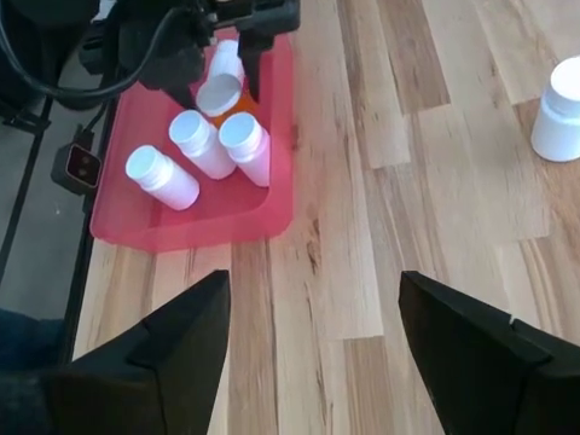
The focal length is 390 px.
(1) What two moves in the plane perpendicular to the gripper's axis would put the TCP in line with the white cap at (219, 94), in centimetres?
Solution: The gripper should go 7.2 cm left and 3.4 cm up.
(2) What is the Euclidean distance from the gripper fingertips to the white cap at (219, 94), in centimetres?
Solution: 30.0 cm away.
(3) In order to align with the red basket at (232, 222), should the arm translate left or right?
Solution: Hmm, left.
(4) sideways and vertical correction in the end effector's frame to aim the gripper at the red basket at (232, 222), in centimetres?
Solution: Shift 5.4 cm left and 6.3 cm down.
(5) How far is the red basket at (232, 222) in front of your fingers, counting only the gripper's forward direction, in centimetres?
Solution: Close to 20.7 cm.
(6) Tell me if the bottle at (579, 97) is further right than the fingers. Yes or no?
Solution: Yes
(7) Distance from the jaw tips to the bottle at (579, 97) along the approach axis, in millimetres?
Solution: The bottle at (579, 97) is 154 mm ahead.
